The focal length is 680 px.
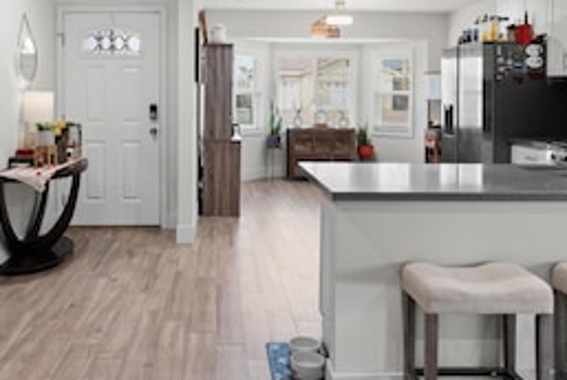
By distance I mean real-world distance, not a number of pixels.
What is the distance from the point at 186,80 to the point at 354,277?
3250 mm

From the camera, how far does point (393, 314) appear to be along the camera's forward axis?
9.93 ft

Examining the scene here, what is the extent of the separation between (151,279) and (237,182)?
2586mm

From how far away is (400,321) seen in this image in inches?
120

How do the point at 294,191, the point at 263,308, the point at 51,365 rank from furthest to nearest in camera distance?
1. the point at 294,191
2. the point at 263,308
3. the point at 51,365

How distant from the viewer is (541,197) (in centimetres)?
292

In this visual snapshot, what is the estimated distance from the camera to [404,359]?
298cm

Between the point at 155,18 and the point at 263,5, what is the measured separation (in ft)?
8.35

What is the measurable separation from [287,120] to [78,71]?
471 centimetres

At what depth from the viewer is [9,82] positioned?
492 cm

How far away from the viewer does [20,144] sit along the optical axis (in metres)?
5.24

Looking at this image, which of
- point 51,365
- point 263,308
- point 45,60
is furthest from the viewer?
point 45,60

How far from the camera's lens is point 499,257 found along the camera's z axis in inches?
119

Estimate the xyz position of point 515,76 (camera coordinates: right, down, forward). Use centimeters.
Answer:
(199, -100, 602)

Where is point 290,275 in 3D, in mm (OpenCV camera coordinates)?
(32, 584, 5048)

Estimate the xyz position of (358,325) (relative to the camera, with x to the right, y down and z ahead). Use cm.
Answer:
(30, 55, 302)

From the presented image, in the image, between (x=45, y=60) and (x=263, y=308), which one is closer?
(x=263, y=308)

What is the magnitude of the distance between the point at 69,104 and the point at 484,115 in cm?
373

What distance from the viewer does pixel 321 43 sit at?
10.2 metres

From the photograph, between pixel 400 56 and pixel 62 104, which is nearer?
pixel 62 104

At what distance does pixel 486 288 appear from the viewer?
8.85ft

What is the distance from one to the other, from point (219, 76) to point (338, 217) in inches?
183
